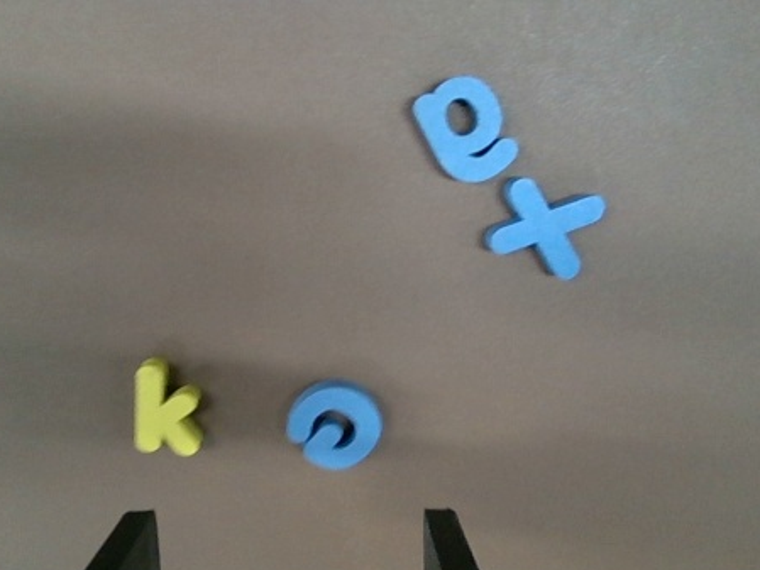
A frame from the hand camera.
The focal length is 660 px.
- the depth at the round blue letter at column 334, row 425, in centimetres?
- That's 23.0 cm.
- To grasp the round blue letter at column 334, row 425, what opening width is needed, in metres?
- I'd estimate 0.033 m.
